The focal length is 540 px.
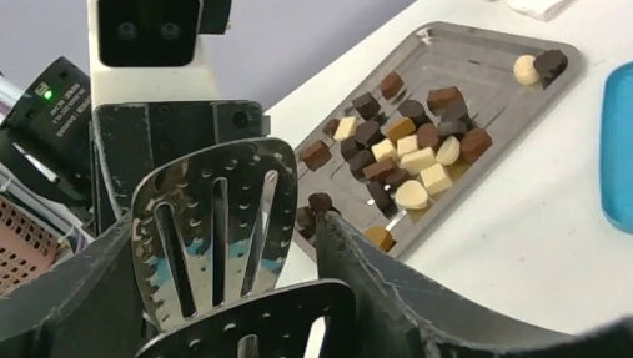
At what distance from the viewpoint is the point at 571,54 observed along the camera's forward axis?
59.1 centimetres

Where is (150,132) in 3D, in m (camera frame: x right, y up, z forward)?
(-0.067, 0.019, 0.210)

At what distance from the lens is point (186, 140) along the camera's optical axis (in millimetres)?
220

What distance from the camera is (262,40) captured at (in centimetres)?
84.9

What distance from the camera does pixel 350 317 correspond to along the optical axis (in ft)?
0.333

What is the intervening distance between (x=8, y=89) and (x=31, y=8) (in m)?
0.416

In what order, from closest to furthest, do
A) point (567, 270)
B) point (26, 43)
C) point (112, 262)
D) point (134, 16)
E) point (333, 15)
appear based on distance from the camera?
1. point (112, 262)
2. point (134, 16)
3. point (567, 270)
4. point (26, 43)
5. point (333, 15)

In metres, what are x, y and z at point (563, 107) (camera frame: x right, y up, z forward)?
(0.238, 0.070, 0.564)

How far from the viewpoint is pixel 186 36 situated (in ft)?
0.735

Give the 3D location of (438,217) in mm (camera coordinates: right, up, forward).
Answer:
(118, -38, 557)

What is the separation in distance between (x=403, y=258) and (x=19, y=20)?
625 millimetres

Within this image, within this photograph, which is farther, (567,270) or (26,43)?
(26,43)

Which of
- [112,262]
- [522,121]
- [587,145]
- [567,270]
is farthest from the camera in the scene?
[522,121]

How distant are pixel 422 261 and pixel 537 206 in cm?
11.2

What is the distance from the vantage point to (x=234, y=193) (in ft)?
0.439

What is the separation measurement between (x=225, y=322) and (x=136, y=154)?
0.410ft

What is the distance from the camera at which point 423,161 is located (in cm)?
59.4

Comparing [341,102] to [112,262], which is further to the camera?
[341,102]

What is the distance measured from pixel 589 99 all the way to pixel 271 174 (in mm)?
504

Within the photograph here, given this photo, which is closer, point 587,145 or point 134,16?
point 134,16

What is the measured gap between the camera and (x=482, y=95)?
2.078 feet

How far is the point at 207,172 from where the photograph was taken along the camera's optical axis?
0.129 m

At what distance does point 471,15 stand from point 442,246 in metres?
0.357
